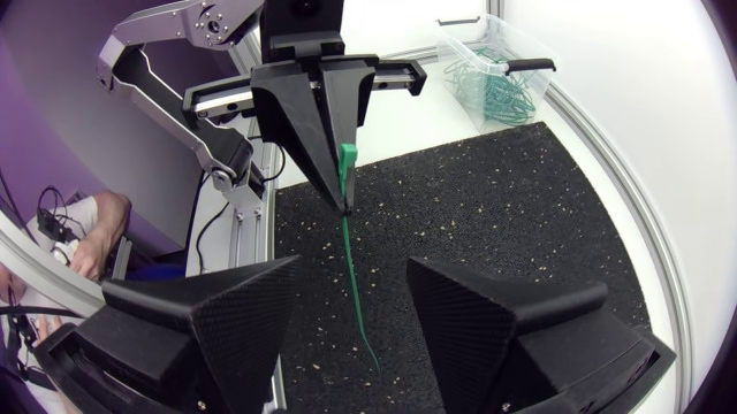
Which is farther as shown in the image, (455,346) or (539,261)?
(539,261)

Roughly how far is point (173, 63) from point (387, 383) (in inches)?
71.34

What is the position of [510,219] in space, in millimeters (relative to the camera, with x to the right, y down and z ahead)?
(238, 39, 357)

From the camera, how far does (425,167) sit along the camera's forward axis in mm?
452

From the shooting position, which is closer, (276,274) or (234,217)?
(276,274)

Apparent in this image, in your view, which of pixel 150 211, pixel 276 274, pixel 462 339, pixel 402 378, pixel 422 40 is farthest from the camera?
pixel 150 211

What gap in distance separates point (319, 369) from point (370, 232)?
0.220m

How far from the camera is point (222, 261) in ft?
1.456

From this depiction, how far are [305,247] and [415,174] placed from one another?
22.3 cm

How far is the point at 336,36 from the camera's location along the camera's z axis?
0.139m

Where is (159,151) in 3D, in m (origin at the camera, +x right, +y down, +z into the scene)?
(-1.184, -0.256, 1.224)

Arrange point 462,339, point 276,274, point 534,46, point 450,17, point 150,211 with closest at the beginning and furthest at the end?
point 462,339
point 276,274
point 534,46
point 450,17
point 150,211

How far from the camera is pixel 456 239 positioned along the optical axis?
0.362 m

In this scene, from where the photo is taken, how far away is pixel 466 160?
440mm

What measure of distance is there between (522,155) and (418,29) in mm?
477

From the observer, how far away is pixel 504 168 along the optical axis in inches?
16.15

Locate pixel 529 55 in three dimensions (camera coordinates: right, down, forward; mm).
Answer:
(357, -288, 403)

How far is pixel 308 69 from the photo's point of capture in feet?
0.469

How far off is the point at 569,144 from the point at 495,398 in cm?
58.3

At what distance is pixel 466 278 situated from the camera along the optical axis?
0.232ft

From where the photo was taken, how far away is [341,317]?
33.4cm

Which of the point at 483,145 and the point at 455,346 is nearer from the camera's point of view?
the point at 455,346

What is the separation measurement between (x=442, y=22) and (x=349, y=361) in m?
0.696
